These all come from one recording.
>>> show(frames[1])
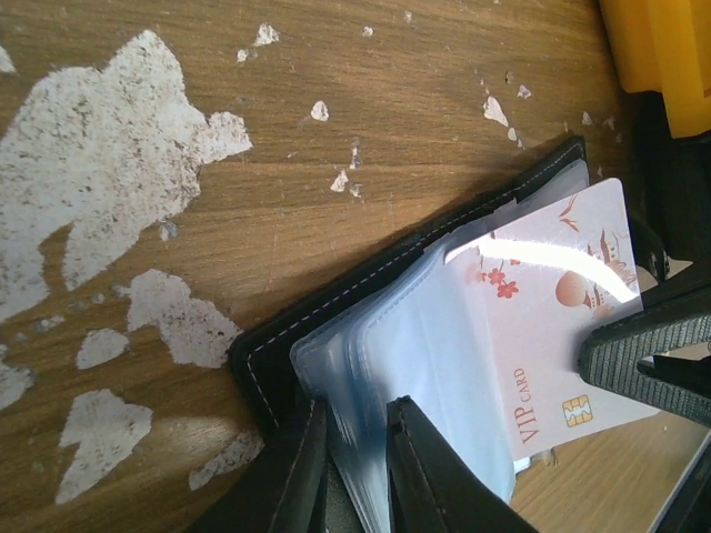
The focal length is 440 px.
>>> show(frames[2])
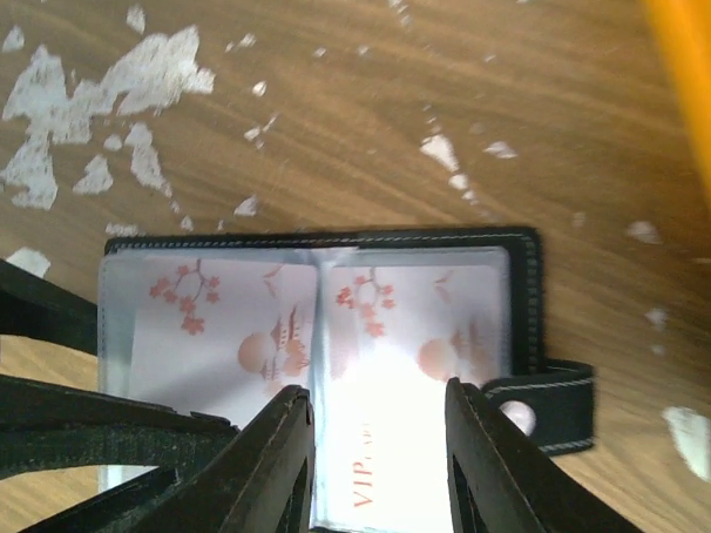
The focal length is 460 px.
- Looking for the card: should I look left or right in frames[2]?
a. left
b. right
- a
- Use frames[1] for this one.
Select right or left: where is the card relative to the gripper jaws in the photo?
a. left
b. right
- b
